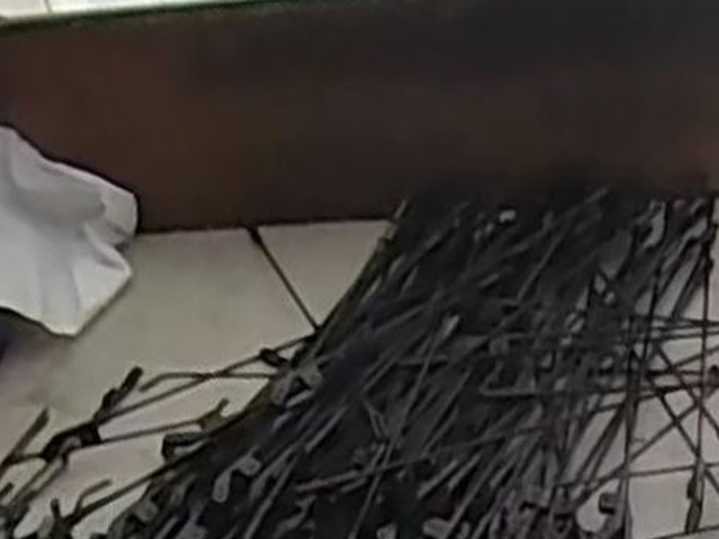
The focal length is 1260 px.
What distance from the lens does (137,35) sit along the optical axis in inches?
22.14

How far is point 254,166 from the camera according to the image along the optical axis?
59.1 cm

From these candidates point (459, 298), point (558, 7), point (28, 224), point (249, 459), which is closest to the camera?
point (249, 459)

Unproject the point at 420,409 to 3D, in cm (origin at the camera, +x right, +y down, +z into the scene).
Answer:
(2.2, 5.0, 45.2)

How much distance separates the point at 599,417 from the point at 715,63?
201 millimetres

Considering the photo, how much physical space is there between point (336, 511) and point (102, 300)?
18.8 cm

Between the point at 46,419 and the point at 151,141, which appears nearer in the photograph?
the point at 46,419

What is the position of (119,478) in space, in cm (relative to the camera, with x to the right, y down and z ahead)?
(-8.9, 7.9, 48.3)

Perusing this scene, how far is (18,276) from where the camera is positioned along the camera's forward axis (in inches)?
22.14

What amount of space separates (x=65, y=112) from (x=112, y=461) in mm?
194

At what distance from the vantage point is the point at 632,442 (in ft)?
1.462

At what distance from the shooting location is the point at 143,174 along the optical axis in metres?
0.619

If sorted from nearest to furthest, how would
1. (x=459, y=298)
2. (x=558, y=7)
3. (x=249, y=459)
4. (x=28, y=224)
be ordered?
(x=249, y=459) < (x=459, y=298) < (x=558, y=7) < (x=28, y=224)

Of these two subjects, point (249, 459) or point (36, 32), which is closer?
point (249, 459)

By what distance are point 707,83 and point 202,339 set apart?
25.4 centimetres

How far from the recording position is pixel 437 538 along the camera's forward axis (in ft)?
1.306

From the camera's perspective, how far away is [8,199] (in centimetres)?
60.2

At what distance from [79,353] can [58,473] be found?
70 mm

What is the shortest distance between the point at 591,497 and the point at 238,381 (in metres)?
0.161

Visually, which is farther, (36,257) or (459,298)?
(36,257)

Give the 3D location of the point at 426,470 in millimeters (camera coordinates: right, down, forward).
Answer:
(22, 67, 418)

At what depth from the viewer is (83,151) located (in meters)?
0.623

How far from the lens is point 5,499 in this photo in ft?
1.600
